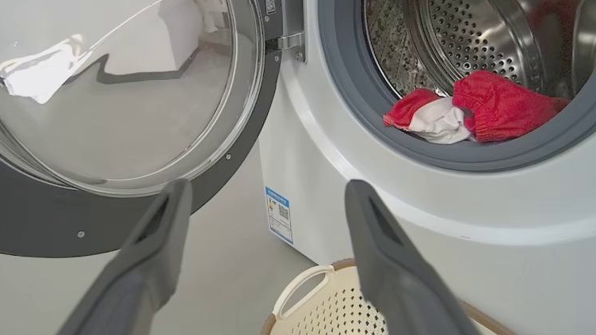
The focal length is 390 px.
Comparing how far the surface at <571, 230> and the surface at <483, 208> are from the camera, the farther is the surface at <483, 208>.
Of the surface at <169, 78> and the surface at <545, 10>, the shallower in depth is the surface at <169, 78>.
The surface at <90, 25> lies at roughly 34.7 cm from the camera.
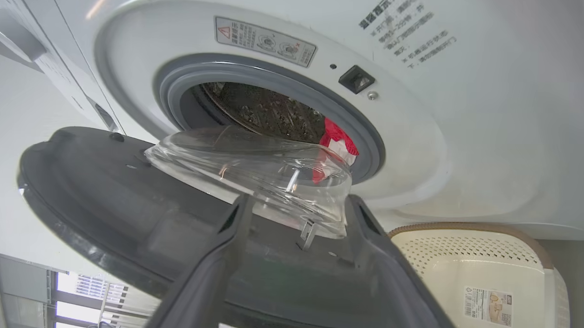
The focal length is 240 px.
Comparing how far the surface at <454, 94> and the surface at <79, 32> are from the camera, the farther is the surface at <79, 32>.
Of the surface at <417, 62> and the surface at <175, 121>, the shallower in depth is the surface at <417, 62>.
The surface at <368, 176> lies at roughly 37.2 cm from the camera.
